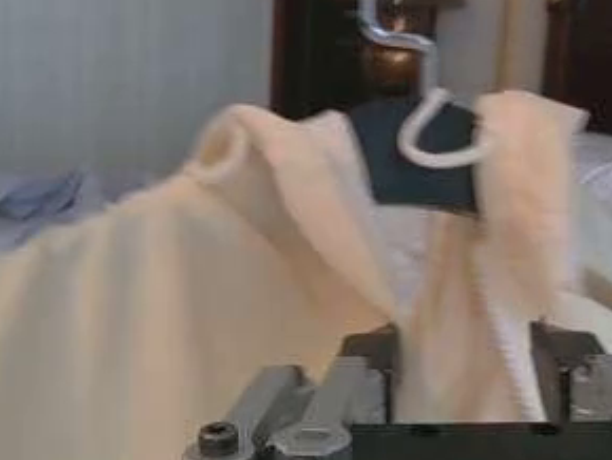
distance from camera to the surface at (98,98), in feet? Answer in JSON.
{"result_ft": 11.5}

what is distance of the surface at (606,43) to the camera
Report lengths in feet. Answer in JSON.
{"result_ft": 7.0}

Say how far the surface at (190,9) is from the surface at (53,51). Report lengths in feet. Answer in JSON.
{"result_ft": 1.9}

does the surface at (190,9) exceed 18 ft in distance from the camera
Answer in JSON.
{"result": false}

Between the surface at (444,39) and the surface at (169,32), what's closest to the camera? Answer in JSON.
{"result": "surface at (444,39)"}

